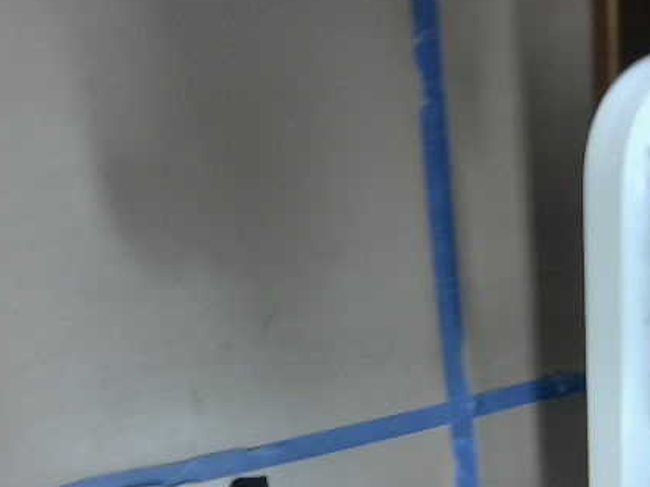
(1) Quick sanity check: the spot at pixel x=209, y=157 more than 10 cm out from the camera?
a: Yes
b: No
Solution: a
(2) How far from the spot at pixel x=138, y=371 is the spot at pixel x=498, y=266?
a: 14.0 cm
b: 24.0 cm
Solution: a
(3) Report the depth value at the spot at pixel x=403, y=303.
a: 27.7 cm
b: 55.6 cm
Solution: a
